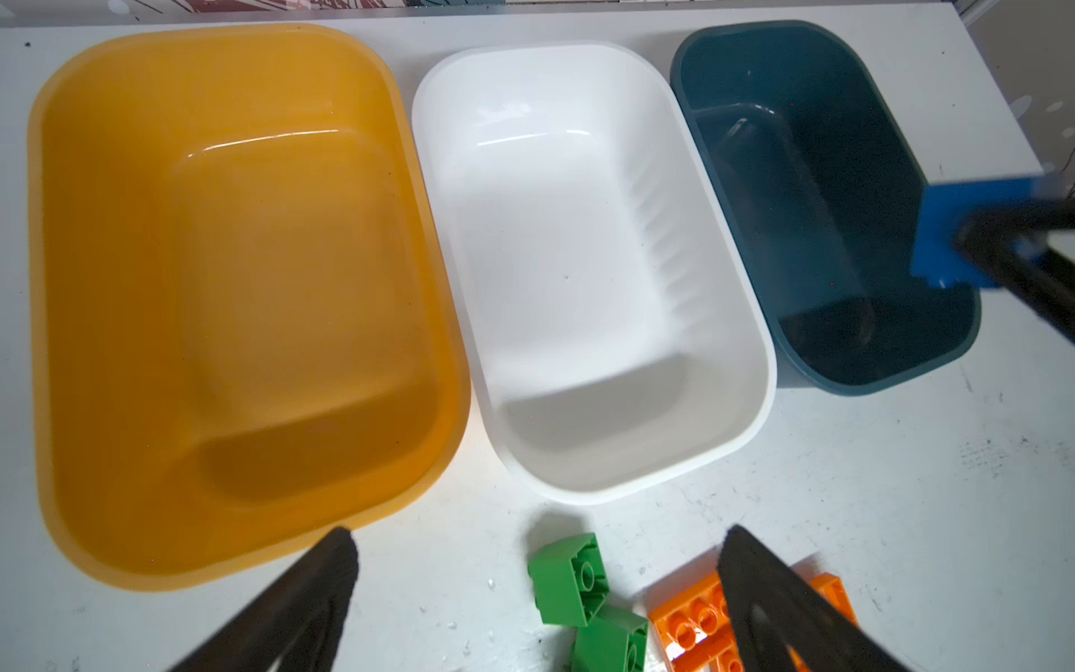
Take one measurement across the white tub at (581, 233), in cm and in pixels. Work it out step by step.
Real size ≈ 24.5 cm
Opposite edges: (538, 46), (655, 483)
Size in pixels = √((655 - 538)² + (483 - 46)²) = 452 px
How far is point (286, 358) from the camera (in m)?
0.223
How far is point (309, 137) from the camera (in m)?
0.253
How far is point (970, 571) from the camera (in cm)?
27.0
